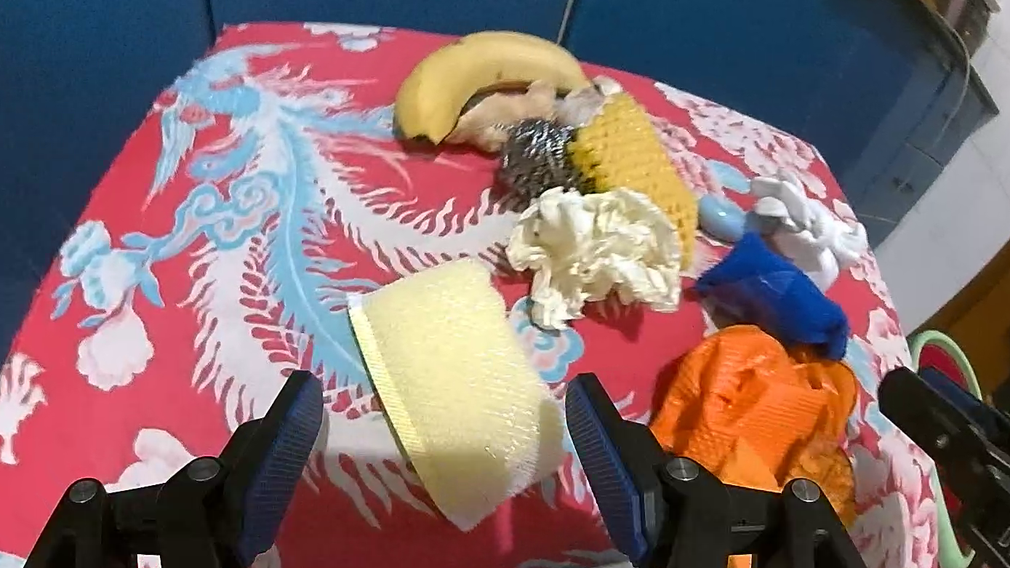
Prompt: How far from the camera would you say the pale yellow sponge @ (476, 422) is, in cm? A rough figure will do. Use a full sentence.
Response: The camera is separated from the pale yellow sponge @ (476, 422) by 14 centimetres.

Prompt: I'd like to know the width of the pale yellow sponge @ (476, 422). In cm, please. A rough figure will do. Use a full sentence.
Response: The pale yellow sponge @ (476, 422) is roughly 5 centimetres across.

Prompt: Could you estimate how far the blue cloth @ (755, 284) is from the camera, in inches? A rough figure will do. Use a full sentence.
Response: The distance between the lens and the blue cloth @ (755, 284) is 7 inches.

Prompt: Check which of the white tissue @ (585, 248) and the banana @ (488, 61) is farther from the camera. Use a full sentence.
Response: Out of the white tissue @ (585, 248) and the banana @ (488, 61), the one further from the camera is the banana.

